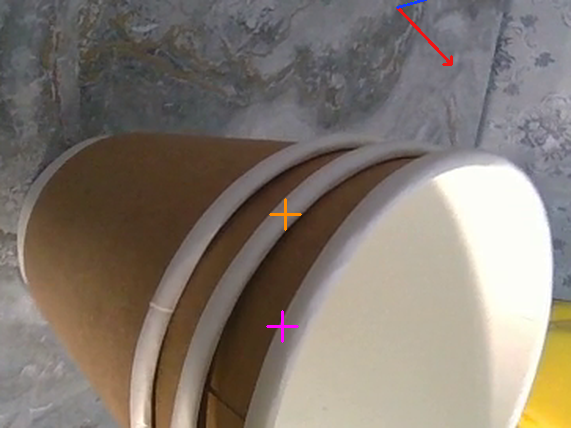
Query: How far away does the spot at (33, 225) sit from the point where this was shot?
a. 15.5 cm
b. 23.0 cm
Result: a.
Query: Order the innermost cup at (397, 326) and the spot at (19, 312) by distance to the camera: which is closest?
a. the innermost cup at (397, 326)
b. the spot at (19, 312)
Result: a.
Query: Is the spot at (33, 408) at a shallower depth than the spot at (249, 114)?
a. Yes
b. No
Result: a.
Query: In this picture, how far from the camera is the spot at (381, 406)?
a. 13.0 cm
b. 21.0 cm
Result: a.
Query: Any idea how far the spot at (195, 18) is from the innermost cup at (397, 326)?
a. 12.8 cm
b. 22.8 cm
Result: a.
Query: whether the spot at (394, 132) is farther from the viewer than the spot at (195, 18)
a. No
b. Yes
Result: b.
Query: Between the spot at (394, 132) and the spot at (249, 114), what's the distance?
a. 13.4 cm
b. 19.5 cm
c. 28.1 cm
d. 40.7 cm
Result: a.
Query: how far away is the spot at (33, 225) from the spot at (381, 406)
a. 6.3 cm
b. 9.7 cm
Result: b.
